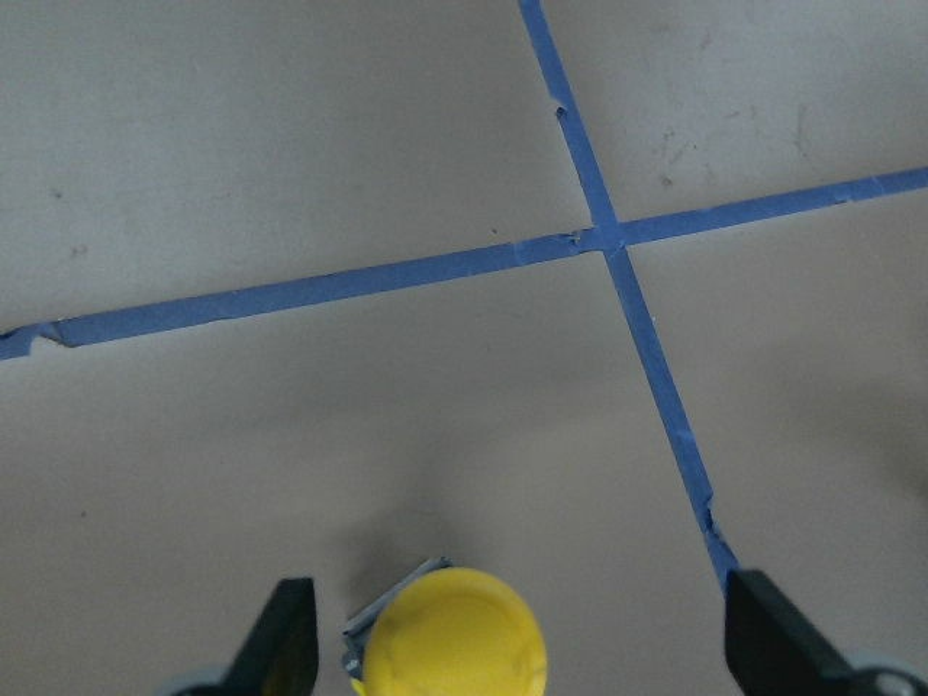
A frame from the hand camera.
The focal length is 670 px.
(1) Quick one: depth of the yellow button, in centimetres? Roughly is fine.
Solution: 14
